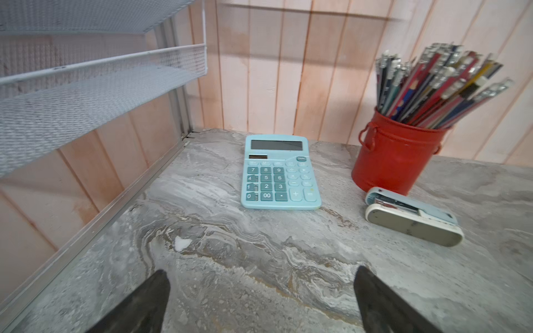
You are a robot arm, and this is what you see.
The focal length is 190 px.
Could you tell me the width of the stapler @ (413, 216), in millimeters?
46 mm or so.
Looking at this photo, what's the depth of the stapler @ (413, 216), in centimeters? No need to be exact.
About 23 cm from the camera.
